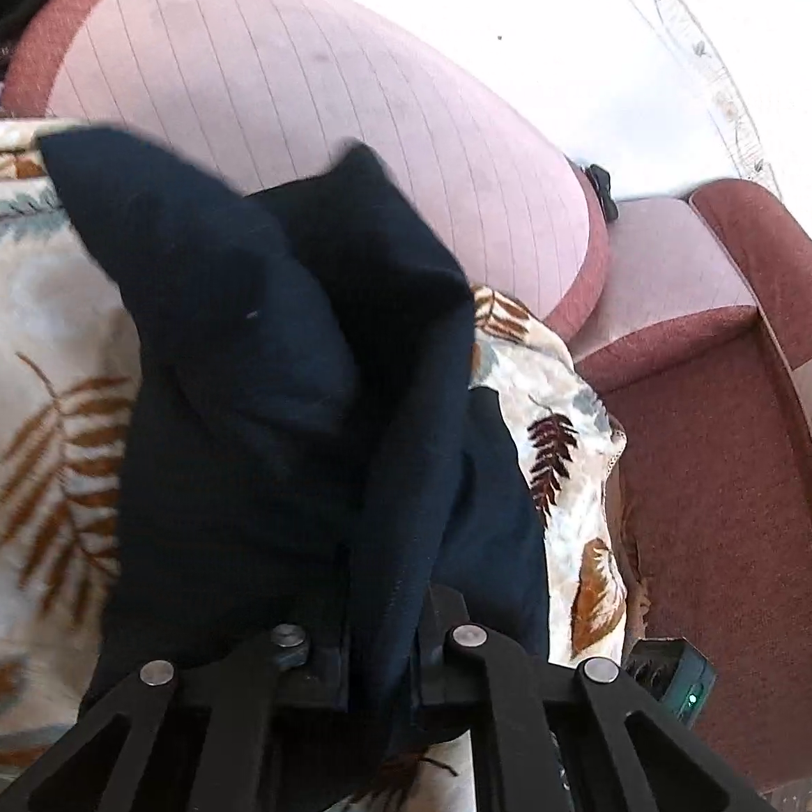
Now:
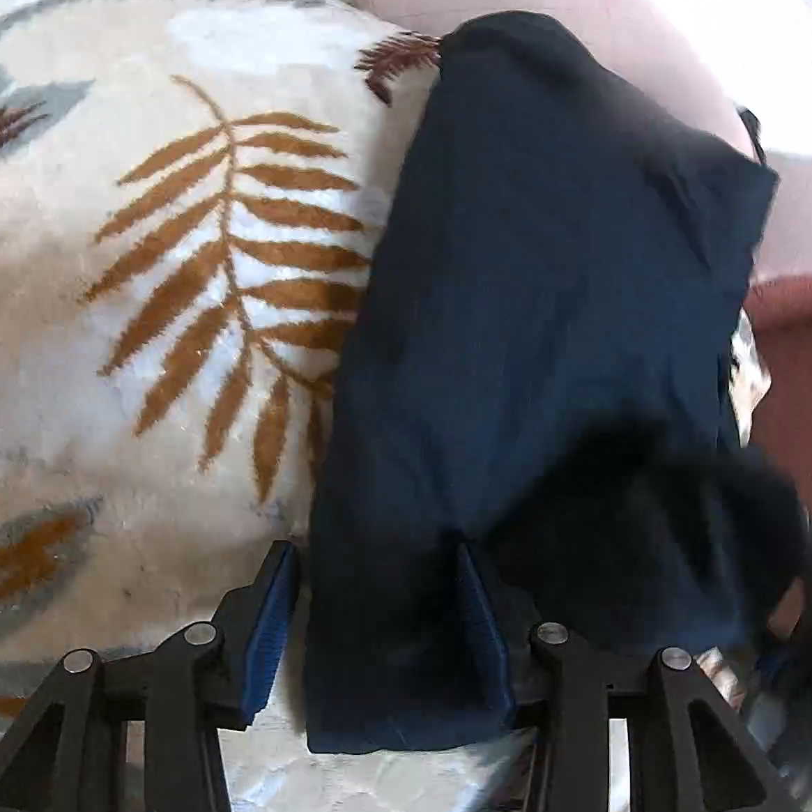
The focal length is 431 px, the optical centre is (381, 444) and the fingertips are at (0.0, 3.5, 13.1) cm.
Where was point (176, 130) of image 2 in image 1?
[26, 410]
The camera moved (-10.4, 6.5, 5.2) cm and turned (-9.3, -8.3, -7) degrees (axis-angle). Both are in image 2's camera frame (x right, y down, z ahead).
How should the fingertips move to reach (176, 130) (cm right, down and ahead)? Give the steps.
In image 1: (26, 410)
Lens distortion: too large to triangulate
Depth ≈ 11.4 cm
Right of the camera ≈ -7.6 cm
Down from the camera ≈ -11.6 cm
Offset = (right, down, depth) - fingertips = (-7.6, -11.6, 11.4) - (0.0, 3.5, 13.1) = (-7.6, -15.1, -1.7) cm
Between the fingers? no
